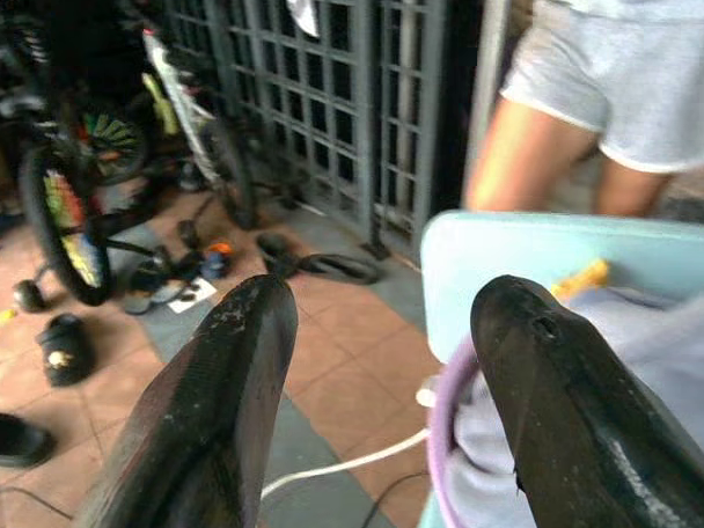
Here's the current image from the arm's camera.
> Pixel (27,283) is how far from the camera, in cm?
about 119.8 cm
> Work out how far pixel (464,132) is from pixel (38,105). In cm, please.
about 105.8 cm
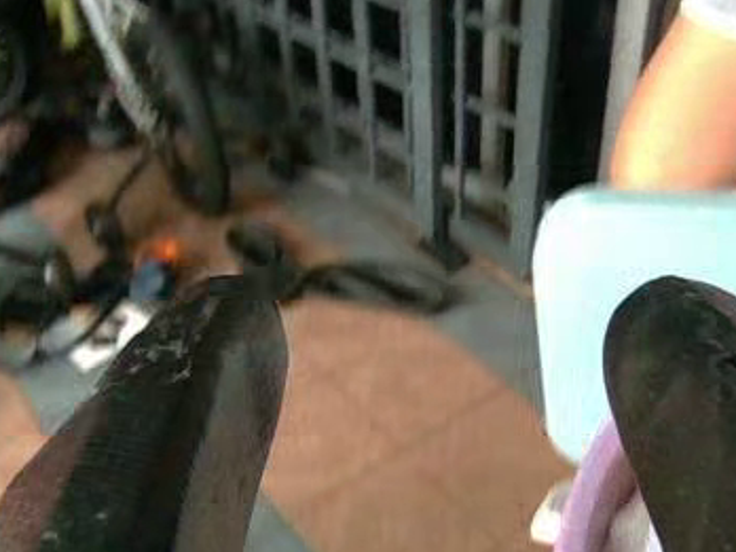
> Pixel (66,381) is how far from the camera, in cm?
about 121.1 cm
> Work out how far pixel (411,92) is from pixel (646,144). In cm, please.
about 50.4 cm
